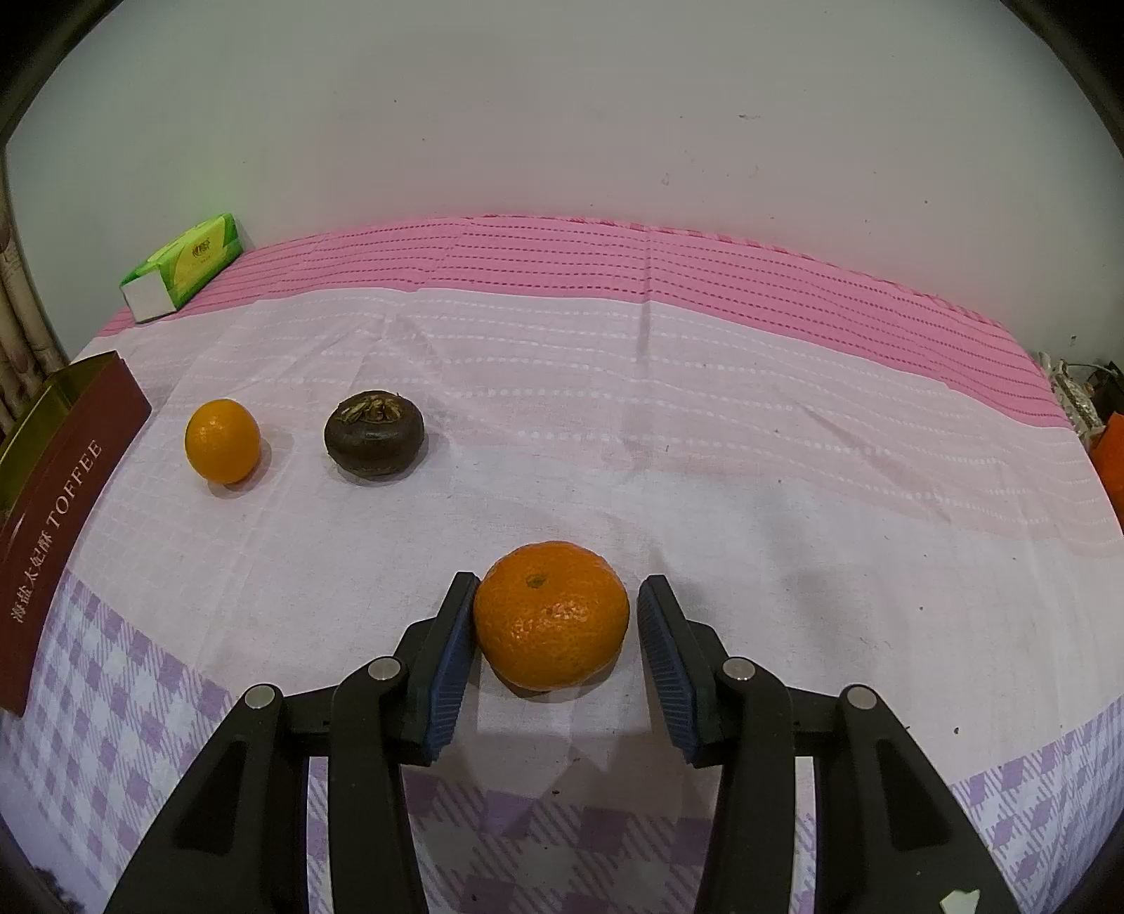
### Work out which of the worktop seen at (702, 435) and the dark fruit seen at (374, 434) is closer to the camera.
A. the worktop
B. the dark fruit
B

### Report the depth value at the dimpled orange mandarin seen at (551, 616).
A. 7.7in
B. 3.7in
B

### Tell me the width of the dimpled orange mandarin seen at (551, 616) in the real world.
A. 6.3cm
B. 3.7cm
B

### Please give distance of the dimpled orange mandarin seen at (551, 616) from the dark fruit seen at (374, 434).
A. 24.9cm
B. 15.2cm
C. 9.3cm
C

